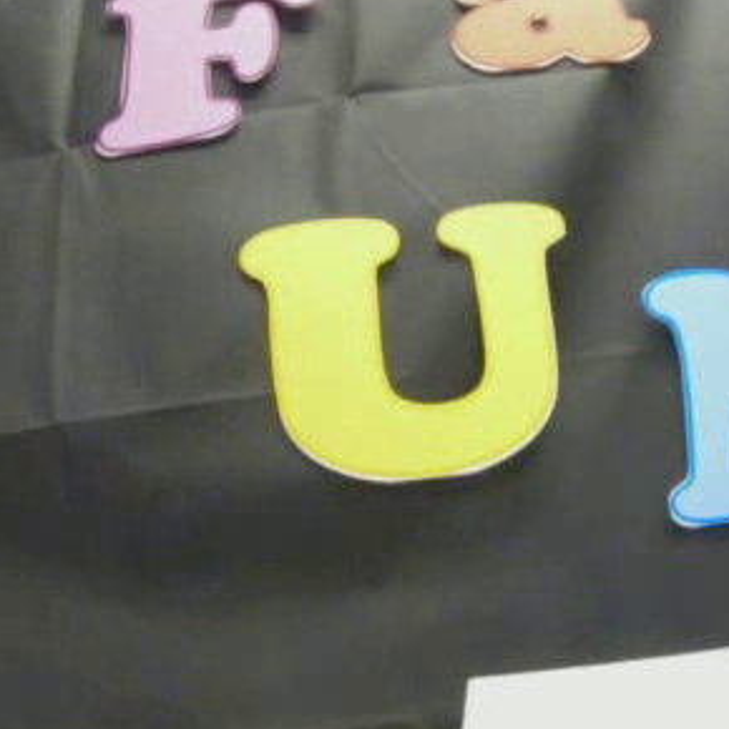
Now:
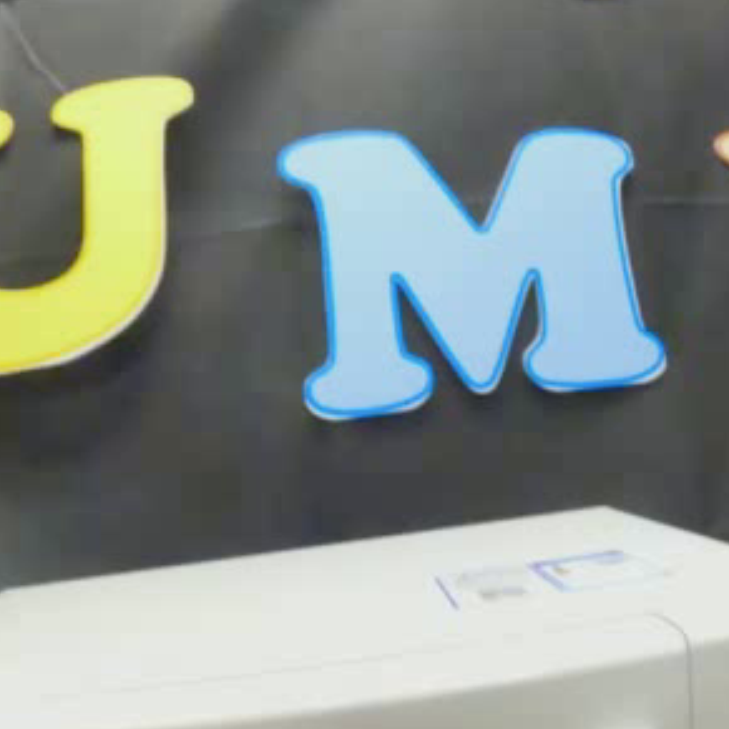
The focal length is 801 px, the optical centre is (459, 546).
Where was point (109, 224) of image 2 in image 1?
[507, 349]
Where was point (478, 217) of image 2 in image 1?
out of view
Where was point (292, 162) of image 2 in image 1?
[655, 296]
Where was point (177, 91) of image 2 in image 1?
[551, 221]
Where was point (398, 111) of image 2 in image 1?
[727, 243]
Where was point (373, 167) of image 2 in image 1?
[720, 305]
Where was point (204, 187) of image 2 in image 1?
[573, 310]
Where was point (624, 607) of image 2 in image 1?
out of view
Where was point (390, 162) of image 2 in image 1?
out of view
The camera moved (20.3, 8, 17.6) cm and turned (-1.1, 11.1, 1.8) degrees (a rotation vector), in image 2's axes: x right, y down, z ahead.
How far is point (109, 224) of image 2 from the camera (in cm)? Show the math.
In image 1: (507, 349)
Lens distortion: too large to triangulate
Depth by eye ≈ 63.4 cm
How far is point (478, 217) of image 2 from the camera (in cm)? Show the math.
In image 1: out of view, so can't triangulate
Depth by eye ≈ 72.7 cm
